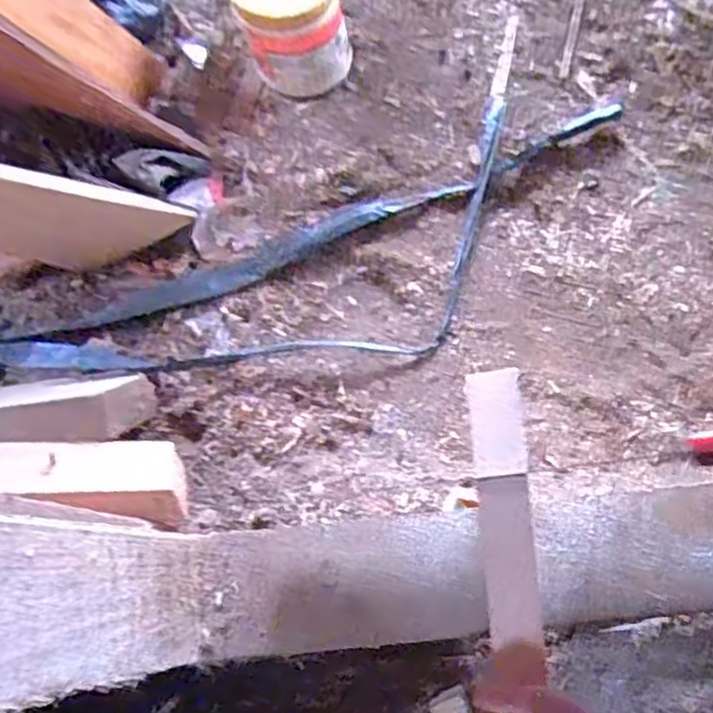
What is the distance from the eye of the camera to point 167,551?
480 millimetres

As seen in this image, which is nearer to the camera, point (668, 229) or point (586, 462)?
point (586, 462)

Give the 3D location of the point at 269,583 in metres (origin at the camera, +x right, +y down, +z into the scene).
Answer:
(-0.058, 0.164, 0.496)

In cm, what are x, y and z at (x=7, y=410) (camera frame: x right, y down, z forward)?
(-25.2, 5.0, 60.1)

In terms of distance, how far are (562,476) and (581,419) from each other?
2.39 inches

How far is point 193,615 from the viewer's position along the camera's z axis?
488 millimetres

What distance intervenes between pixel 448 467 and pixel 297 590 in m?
0.179

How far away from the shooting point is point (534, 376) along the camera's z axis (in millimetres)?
635

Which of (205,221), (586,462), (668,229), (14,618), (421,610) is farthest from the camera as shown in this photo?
(205,221)

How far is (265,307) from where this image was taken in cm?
71.1

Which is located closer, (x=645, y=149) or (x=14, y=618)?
(x=14, y=618)

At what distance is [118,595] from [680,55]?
731mm

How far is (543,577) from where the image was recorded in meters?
0.442

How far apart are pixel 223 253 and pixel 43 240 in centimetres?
14.4

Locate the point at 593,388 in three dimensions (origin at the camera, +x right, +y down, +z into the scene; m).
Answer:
(0.221, 0.030, 0.612)

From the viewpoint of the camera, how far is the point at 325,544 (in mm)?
495

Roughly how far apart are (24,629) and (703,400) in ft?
1.732

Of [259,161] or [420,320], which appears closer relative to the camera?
[420,320]

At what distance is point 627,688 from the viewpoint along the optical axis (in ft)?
1.577

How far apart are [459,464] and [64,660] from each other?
1.090 ft

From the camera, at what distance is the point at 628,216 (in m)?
0.678

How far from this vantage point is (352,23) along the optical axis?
2.722 ft

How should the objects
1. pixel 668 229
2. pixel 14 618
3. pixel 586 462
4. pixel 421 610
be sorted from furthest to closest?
pixel 668 229 > pixel 586 462 > pixel 421 610 > pixel 14 618
